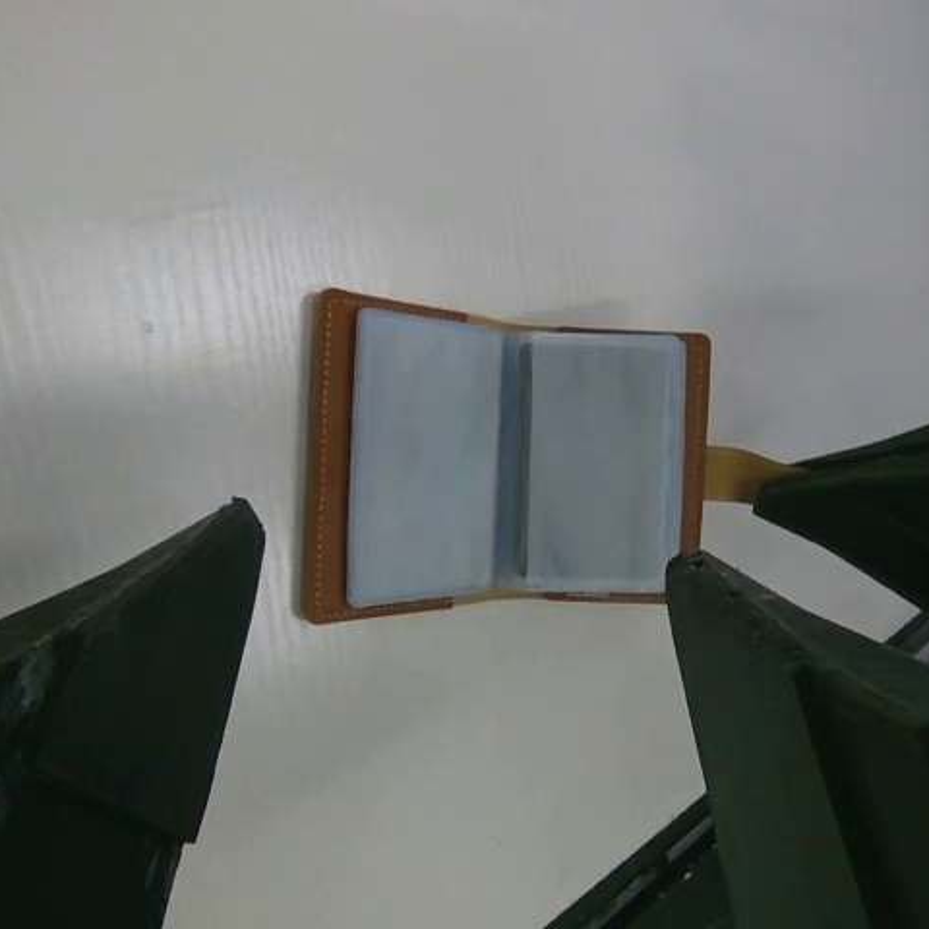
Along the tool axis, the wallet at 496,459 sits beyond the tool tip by 95 millimetres.
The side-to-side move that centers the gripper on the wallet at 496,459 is 8 millimetres to the right.
